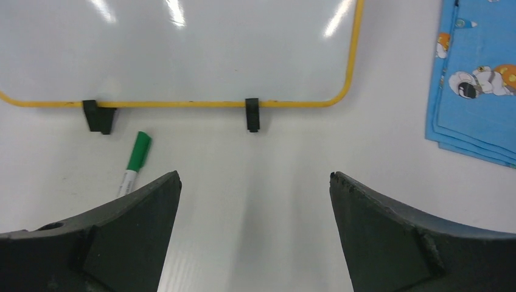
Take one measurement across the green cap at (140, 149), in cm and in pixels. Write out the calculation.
True size ≈ 3.9 cm
Opposite edges: (133, 170), (146, 133)
Apparent size = √((146 - 133)² + (170 - 133)²) = 39 px
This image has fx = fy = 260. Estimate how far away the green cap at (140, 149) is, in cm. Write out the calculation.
Distance from the camera = focal length × true size / apparent size = 260 × 3.9 / 39 = 26.0 cm
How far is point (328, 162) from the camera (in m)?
0.259
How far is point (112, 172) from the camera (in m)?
0.255
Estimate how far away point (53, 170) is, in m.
0.256
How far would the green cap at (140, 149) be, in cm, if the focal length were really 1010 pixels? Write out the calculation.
Distance from the camera = focal length × true size / apparent size = 1010 × 3.9 / 39 = 101.0 cm
